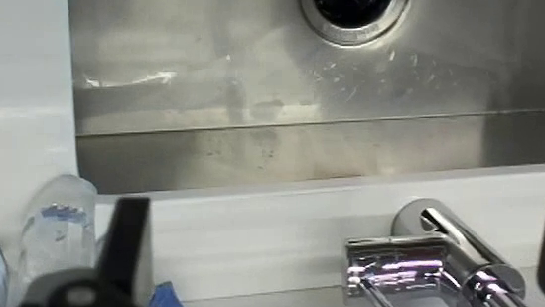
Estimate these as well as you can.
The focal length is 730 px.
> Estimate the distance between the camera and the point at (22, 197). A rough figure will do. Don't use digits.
twenty inches
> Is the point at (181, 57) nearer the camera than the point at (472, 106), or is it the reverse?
the point at (181, 57)
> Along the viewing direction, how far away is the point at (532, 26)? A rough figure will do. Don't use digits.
thirty-one inches
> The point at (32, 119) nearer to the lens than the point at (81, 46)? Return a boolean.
true
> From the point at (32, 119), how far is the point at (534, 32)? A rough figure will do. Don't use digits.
twenty-one inches
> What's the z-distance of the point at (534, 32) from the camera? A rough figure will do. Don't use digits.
thirty-one inches
